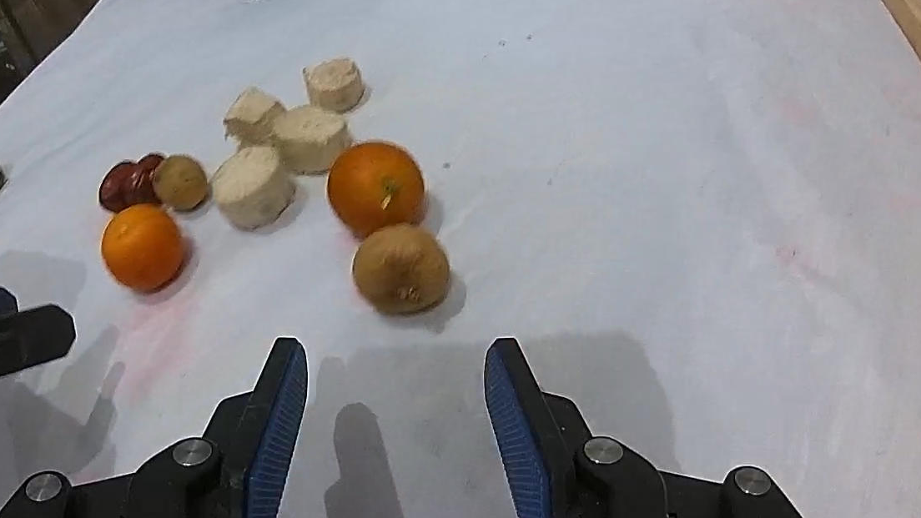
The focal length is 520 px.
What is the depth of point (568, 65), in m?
0.224
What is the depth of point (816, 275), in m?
0.127
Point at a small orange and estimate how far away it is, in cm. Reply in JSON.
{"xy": [143, 243], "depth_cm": 17.7}
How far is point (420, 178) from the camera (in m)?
0.170
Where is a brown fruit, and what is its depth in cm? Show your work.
Location: (399, 269)
Edges: (352, 269), (450, 269)
Size in pixels = 450 - 352 = 98 px
Real size: about 2.9 cm
Depth = focal length * real size / size in pixels = 520 * 2.9 / 98 = 15.4 cm
